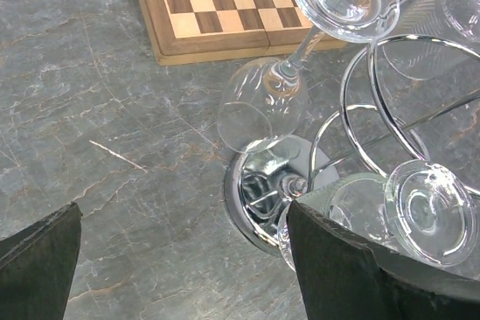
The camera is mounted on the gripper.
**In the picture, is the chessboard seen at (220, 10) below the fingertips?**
No.

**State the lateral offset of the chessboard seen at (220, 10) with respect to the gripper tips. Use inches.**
It comes to 1.7 inches to the right.

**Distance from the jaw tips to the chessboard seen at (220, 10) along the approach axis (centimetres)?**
About 36.9 centimetres, forward only.

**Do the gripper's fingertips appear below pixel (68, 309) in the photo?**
No.

